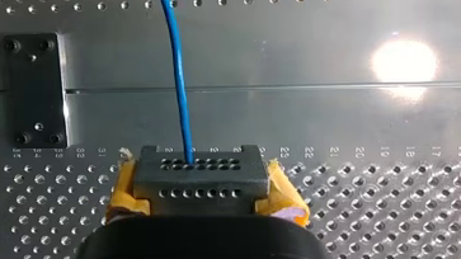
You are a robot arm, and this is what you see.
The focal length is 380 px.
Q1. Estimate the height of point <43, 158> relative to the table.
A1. 0.000 m

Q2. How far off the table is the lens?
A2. 0.319 m

